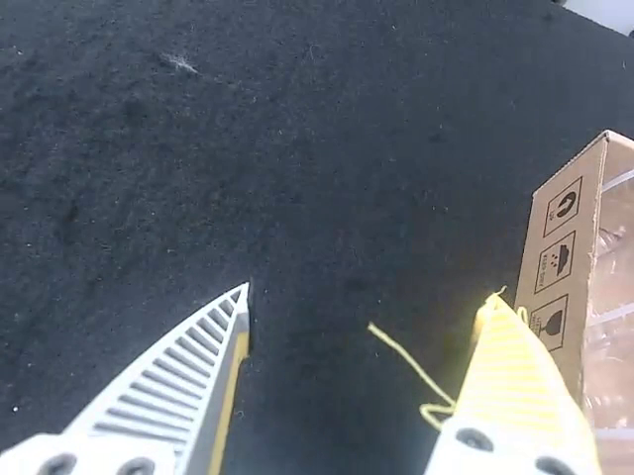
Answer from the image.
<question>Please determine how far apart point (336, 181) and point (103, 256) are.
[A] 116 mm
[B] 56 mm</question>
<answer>A</answer>
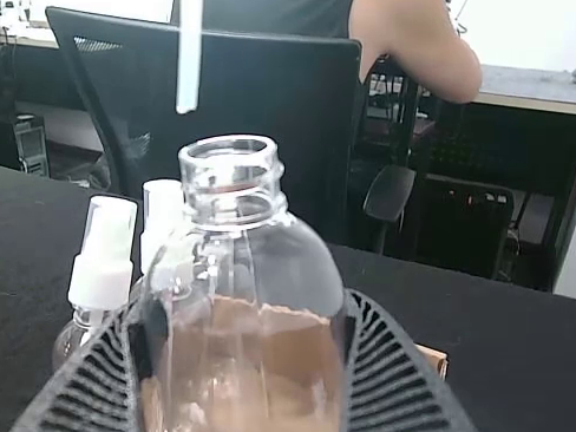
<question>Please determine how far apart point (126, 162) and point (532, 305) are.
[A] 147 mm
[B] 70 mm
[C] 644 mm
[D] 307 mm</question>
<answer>C</answer>
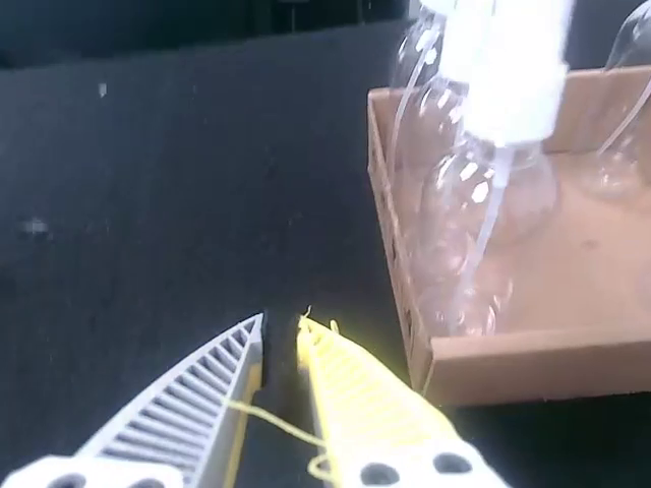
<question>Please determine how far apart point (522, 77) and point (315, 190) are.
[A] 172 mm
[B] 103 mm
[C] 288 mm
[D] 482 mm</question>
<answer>A</answer>
